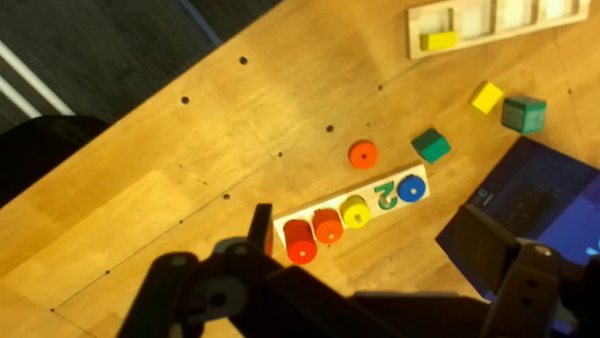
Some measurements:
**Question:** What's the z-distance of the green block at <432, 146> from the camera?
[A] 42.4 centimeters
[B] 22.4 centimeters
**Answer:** A

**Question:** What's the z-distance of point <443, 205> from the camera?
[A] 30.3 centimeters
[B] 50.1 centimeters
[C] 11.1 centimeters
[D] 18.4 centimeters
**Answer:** B

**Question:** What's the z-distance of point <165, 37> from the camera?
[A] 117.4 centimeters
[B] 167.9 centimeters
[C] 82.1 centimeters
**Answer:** A

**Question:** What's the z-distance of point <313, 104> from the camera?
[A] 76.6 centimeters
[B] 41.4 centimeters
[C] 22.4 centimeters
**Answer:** B

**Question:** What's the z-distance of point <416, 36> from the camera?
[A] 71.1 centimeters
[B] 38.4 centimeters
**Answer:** B

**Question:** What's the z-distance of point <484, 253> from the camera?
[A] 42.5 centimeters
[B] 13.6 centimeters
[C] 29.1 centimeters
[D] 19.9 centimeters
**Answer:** B

